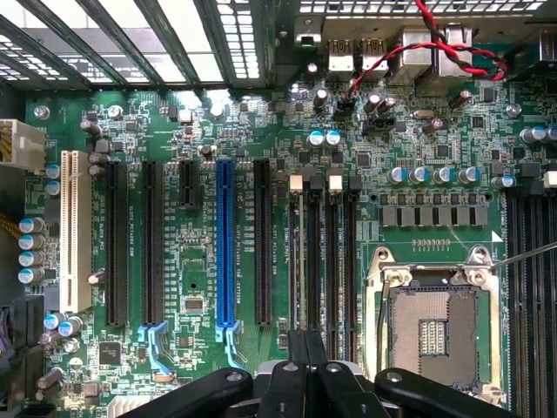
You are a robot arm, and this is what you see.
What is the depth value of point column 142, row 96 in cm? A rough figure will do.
The distance from the camera to point column 142, row 96 is 19 centimeters.
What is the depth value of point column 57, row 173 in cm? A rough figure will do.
The distance from the camera to point column 57, row 173 is 19 centimeters.
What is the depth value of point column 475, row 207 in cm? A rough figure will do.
The distance from the camera to point column 475, row 207 is 19 centimeters.
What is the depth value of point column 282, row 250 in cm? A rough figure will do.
The distance from the camera to point column 282, row 250 is 19 centimeters.
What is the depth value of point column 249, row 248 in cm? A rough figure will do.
The distance from the camera to point column 249, row 248 is 19 centimeters.
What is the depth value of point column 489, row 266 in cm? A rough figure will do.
The distance from the camera to point column 489, row 266 is 19 centimeters.
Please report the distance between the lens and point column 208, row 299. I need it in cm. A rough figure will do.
The estimated depth of point column 208, row 299 from the camera is 19 centimeters.
